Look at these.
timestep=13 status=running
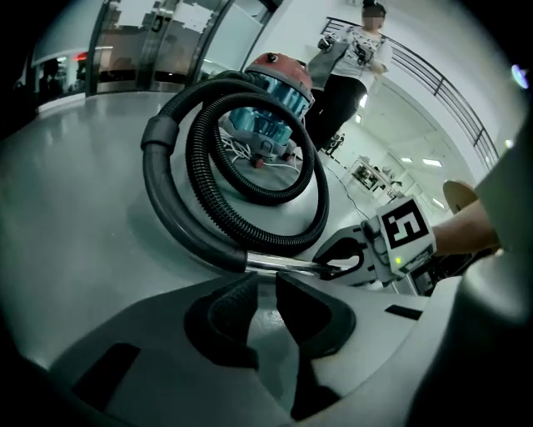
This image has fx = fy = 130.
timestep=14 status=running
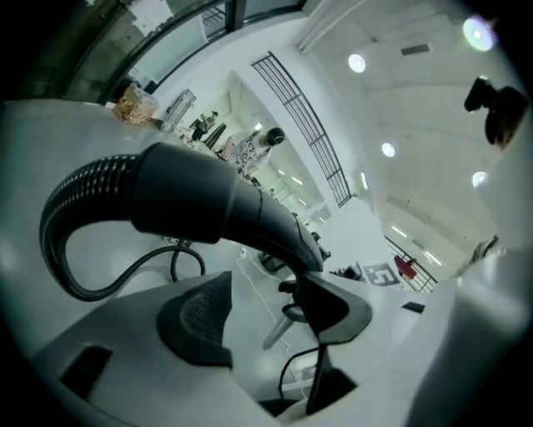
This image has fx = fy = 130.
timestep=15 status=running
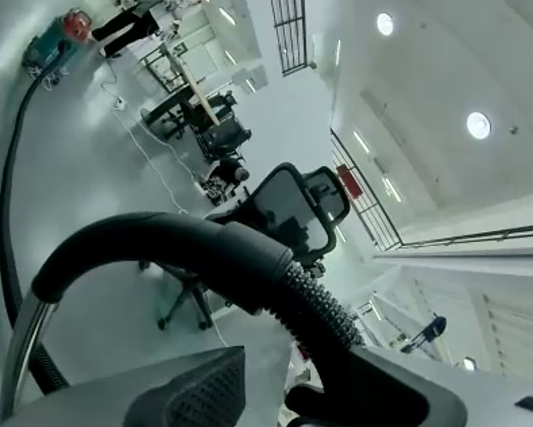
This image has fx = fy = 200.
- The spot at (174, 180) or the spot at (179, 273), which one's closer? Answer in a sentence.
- Comparing the spot at (179, 273) with the spot at (174, 180), the nearer to the camera is the spot at (179, 273).
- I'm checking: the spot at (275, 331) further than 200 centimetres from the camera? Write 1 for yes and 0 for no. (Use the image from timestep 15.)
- 1
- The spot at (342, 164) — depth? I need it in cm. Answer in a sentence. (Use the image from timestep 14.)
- Relative to the camera, the spot at (342, 164) sits at a depth of 454.1 centimetres.
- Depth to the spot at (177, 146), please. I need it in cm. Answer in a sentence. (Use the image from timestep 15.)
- The depth of the spot at (177, 146) is 321.6 centimetres.
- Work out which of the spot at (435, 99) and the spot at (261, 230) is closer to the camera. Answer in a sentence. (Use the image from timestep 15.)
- Of the spot at (435, 99) and the spot at (261, 230), the camera is closer to the spot at (261, 230).
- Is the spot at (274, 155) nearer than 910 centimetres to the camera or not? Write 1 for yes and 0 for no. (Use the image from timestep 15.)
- 1
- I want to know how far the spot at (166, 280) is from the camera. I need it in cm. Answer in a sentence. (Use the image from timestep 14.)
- The range from the camera to the spot at (166, 280) is 69.6 centimetres.
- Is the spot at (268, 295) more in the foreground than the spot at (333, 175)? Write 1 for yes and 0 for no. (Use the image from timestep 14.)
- 1
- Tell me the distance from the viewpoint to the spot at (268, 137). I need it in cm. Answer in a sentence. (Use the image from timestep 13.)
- The spot at (268, 137) lies at roughly 44.6 centimetres from the camera.
